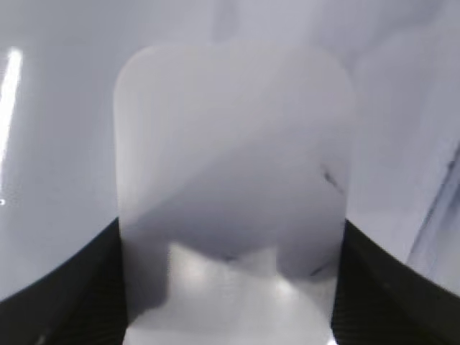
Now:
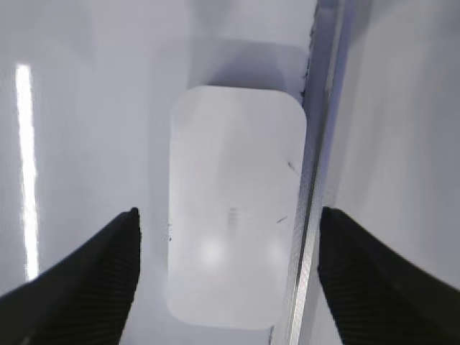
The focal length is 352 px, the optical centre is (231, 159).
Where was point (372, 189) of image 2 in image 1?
out of view
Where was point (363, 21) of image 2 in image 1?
out of view
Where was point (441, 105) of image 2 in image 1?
out of view
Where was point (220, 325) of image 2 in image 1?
out of view
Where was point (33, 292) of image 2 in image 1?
on the gripper
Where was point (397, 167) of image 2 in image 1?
out of view
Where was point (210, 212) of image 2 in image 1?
hidden
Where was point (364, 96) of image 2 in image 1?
out of view
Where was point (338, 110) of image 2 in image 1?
out of view
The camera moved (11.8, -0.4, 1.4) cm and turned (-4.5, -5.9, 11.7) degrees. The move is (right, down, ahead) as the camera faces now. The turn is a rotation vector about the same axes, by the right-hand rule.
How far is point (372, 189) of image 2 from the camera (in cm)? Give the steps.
Same point in image 1: out of view, so can't triangulate
Estimated depth ≈ 19.8 cm
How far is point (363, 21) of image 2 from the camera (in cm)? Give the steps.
Same point in image 1: out of view, so can't triangulate
Estimated depth ≈ 16.8 cm
